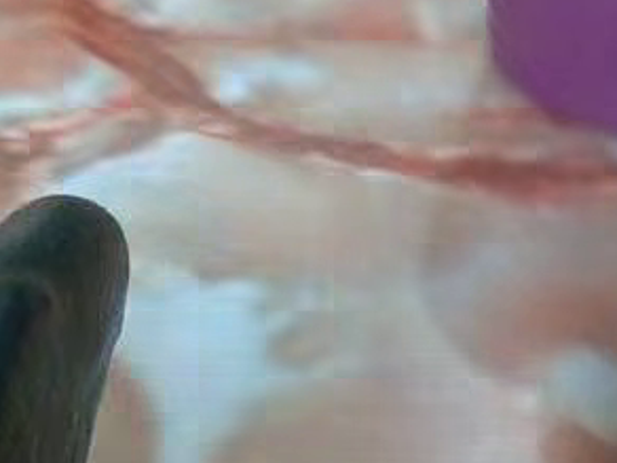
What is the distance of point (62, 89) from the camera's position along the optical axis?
188mm

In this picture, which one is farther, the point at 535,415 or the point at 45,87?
the point at 45,87

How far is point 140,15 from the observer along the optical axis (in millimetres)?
206

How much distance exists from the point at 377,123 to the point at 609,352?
66 mm

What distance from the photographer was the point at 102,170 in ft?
0.559

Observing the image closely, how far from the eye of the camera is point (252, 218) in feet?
0.521

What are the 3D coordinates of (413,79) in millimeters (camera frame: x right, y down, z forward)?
(23, -33, 186)

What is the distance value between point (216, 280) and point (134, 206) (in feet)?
0.083

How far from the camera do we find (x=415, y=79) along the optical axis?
0.609ft

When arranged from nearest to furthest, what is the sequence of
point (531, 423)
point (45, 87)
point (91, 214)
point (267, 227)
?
1. point (91, 214)
2. point (531, 423)
3. point (267, 227)
4. point (45, 87)

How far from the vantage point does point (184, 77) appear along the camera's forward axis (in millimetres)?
189

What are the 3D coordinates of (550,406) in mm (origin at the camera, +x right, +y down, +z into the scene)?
(37, 26, 130)

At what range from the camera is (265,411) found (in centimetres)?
13.2

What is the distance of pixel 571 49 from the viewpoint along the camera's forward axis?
15.7 centimetres

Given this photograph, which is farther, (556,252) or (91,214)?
(556,252)

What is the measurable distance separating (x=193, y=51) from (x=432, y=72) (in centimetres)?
5.4

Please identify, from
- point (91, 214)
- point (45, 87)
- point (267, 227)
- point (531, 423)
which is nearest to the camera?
point (91, 214)

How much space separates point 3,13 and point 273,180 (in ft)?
0.296

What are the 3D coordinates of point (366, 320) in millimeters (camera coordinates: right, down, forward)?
(10, 14, 142)

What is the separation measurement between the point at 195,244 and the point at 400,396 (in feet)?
0.154

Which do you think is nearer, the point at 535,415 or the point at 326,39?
the point at 535,415

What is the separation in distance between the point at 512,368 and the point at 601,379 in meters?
0.014

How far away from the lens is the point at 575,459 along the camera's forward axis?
0.124 m
